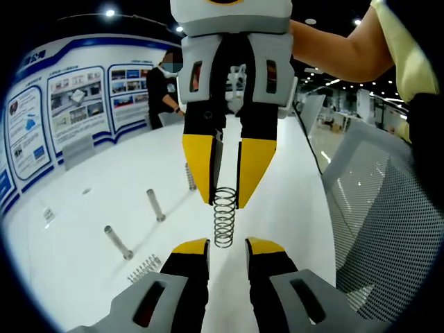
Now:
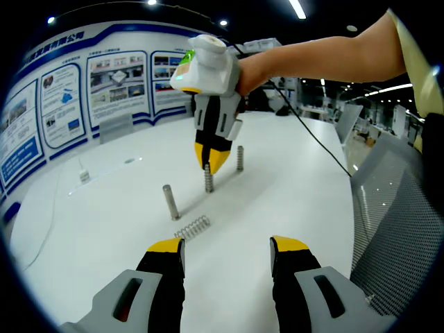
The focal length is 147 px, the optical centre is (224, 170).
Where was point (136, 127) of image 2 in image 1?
[97, 149]
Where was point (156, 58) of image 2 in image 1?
[113, 73]
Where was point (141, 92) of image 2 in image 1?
[100, 110]
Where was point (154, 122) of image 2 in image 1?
[116, 140]
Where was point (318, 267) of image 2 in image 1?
on the gripper
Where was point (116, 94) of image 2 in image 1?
[76, 115]
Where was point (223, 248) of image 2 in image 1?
hidden
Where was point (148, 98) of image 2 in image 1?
[107, 115]
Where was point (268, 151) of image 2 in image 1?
[225, 160]
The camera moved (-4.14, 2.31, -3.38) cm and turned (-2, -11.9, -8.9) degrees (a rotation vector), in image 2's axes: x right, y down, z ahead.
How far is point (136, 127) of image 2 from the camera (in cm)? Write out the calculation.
In image 1: (97, 149)
Lens distortion: too large to triangulate
Depth by eye: about 186.5 cm
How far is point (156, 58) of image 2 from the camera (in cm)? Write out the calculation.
In image 1: (113, 73)
Lens distortion: too large to triangulate
Depth by eye: about 161.9 cm
